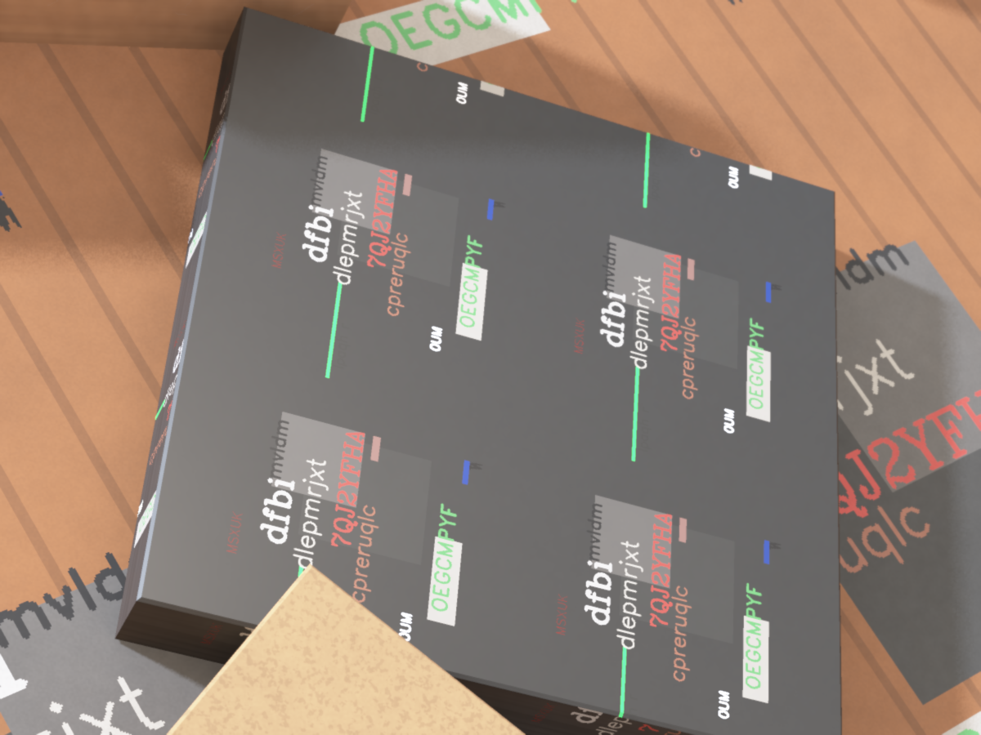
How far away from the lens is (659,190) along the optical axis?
615 mm

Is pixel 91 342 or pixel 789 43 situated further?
pixel 789 43

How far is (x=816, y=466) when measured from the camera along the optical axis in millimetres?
586

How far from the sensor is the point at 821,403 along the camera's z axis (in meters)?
0.60

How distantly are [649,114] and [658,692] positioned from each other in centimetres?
19.4

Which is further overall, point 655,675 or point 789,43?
point 789,43

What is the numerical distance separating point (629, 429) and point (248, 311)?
9.9cm

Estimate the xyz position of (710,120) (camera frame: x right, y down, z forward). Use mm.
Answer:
(64, -72, 667)

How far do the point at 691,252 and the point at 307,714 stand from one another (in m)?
0.20

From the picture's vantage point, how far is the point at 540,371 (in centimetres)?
56.9

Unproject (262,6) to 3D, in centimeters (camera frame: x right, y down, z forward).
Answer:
(-5.9, -9.4, 60.0)

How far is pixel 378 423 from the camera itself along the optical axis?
543 mm

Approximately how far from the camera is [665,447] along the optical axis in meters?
0.57

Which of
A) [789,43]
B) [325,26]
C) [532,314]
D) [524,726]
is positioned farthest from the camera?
[789,43]

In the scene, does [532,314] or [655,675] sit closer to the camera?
[655,675]

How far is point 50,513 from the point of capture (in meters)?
0.52

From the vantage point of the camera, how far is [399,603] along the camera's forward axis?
1.707ft

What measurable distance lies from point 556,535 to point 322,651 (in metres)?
0.10

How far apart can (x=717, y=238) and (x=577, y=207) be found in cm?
4.1

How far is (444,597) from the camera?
526 millimetres

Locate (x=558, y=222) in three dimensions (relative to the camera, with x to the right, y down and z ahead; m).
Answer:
(0.018, -0.038, 0.596)

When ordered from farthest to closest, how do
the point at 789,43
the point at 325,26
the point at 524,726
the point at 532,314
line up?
the point at 789,43, the point at 325,26, the point at 532,314, the point at 524,726
